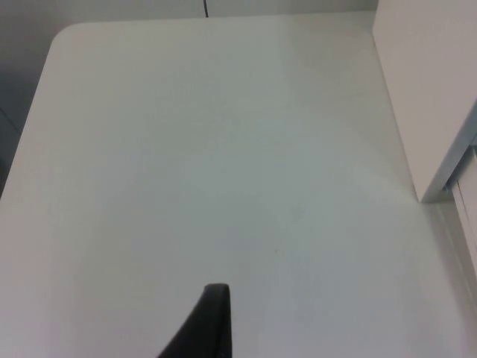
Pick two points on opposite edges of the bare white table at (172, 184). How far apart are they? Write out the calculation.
Physical size ≈ 44.2 cm
Edges: (6, 184), (411, 184)
Apparent size = 411 - 6 = 405 px
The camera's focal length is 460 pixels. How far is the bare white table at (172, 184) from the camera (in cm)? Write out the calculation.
Distance from the camera = focal length × physical size / apparent size = 460 × 44.2 / 405 = 50.2 cm
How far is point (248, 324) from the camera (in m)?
0.417
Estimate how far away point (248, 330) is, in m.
0.414
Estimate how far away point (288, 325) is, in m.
0.415
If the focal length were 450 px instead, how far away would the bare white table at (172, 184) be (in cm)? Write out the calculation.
Distance from the camera = focal length × physical size / apparent size = 450 × 44.2 / 405 = 49.1 cm
